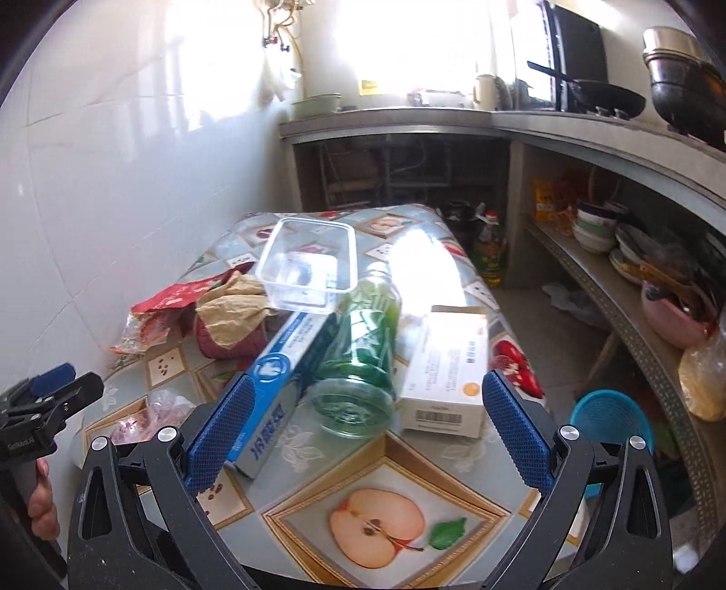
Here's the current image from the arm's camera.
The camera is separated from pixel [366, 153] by 60.5 inches.
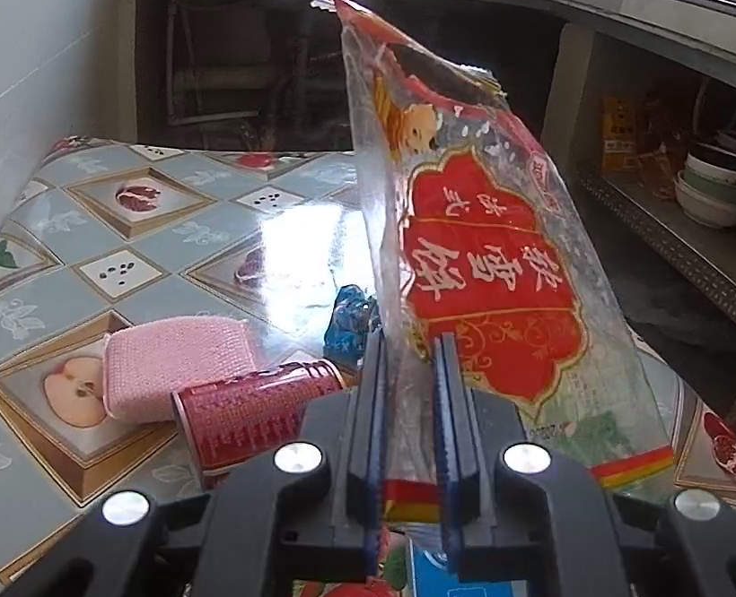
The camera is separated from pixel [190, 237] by 20.6 inches.
